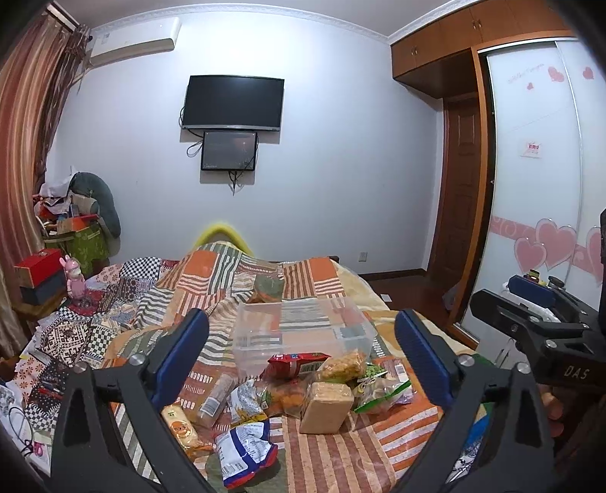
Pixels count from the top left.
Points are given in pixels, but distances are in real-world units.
Please estimate how far the spot at pixel x=209, y=161 lies from the spot at pixel x=324, y=406. Roughly is fine.
Answer:
Approximately 162 cm.
Which of these is closer to the viewer: the spot at pixel x=394, y=433 or the spot at pixel x=209, y=161?
Answer:
The spot at pixel x=394, y=433.
From the camera, how far is the spot at pixel x=324, y=406? Roughly is fine.
Answer:
Approximately 24 cm.
Please tell me the depth of the spot at pixel x=381, y=185 as seen from the camera. Roughly is fine.
Answer:
Approximately 201 cm.
Please tell me the depth of the spot at pixel x=376, y=137 as seen from the camera. Roughly is fine.
Answer:
Approximately 186 cm.
